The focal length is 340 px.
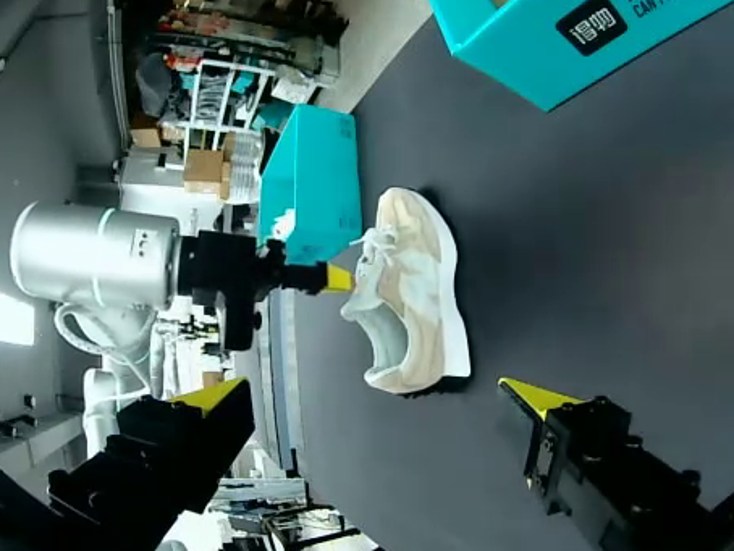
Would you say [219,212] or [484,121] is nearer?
[484,121]

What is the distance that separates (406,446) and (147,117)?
5239 mm

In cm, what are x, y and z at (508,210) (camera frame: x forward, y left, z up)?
(35.3, -15.9, 7.2)

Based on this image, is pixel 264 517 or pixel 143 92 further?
pixel 143 92

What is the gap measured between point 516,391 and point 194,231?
456.6cm

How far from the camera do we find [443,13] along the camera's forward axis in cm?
24.2

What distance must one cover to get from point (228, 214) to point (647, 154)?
4.097 meters

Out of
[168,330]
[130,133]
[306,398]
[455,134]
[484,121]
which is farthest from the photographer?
[130,133]

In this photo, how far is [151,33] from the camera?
2063 mm

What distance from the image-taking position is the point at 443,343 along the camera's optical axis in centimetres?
39.4

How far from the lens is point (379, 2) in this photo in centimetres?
237.0

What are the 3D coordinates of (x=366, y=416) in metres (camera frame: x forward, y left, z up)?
(0.625, 0.003, -0.275)

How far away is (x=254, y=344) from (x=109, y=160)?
465.9cm

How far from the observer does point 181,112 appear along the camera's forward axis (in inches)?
128.05

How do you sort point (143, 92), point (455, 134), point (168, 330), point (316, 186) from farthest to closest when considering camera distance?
point (143, 92), point (168, 330), point (316, 186), point (455, 134)

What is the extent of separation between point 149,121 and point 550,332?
5286 mm

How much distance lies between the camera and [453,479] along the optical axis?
0.400 m

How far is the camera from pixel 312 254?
0.756m

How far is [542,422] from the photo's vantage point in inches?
2.91

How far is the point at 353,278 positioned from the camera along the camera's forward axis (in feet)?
1.308

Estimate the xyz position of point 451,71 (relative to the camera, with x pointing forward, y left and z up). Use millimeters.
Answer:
(433, -127, 305)

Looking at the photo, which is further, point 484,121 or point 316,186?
point 316,186

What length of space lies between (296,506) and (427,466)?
2.249m
